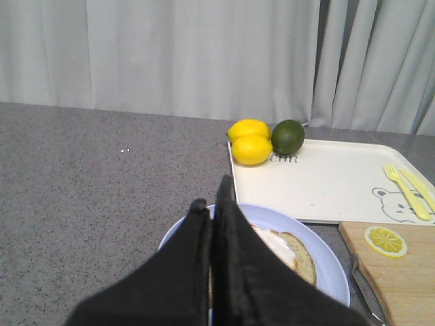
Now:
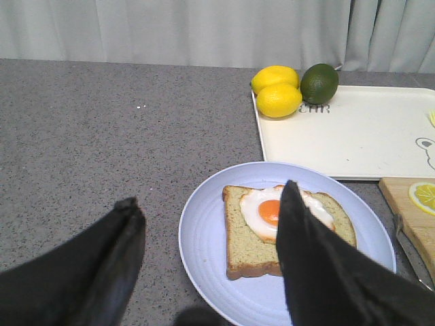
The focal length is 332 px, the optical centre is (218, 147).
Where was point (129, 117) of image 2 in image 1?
[113, 160]
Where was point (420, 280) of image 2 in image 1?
[373, 313]
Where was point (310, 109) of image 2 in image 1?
[280, 159]
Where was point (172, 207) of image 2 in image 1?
[150, 243]
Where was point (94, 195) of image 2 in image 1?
[75, 231]
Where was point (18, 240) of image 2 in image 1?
[0, 269]
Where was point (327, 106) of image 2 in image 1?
[295, 157]
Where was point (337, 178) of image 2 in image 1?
[302, 221]
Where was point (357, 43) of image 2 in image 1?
[322, 103]
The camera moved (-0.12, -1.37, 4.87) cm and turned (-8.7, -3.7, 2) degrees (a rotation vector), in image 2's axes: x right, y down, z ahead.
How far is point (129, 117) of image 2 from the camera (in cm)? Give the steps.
Match in image 1: (113, 160)
Lens distortion: small
Without the rotation = (113, 160) rotated by (8.7, 3.7, -2) degrees = (135, 113)
Disparity in x = 135 - 129 = 6 px, too small to triangulate
Depth: about 57.3 cm
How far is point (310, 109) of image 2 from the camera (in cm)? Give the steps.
Match in image 1: (280, 159)
Lens distortion: small
Without the rotation = (280, 159) rotated by (8.7, 3.7, -2) degrees = (303, 106)
Disparity in x = 303 - 310 = -7 px, too small to triangulate
Depth: about 61.2 cm
